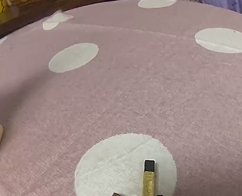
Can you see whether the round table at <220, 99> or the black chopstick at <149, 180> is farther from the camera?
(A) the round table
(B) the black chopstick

(A) the round table

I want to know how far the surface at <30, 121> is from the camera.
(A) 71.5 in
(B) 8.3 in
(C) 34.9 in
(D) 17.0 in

(B) 8.3 in

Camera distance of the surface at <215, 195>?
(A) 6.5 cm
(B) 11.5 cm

(B) 11.5 cm

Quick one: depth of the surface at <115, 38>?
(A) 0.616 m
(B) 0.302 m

(B) 0.302 m

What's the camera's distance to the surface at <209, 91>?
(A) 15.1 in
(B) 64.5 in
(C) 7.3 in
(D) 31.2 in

(C) 7.3 in

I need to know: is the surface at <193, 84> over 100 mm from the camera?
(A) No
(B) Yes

(B) Yes

